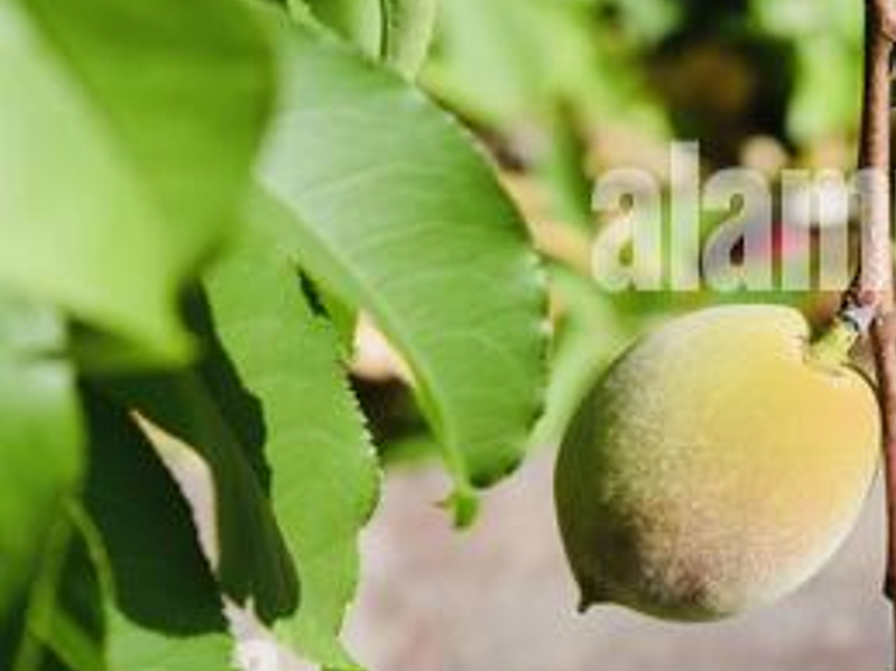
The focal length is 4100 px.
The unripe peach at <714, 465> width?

roughly 4.1 cm

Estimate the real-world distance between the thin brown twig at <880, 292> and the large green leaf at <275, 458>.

roughly 9.5 cm

